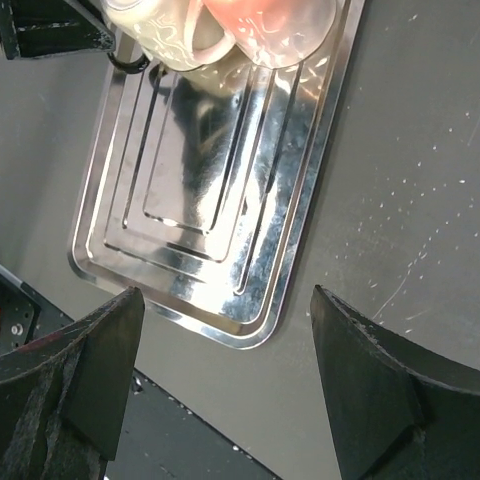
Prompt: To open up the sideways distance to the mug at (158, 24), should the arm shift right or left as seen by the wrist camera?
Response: right

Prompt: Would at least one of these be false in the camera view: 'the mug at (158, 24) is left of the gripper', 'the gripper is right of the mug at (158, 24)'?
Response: no

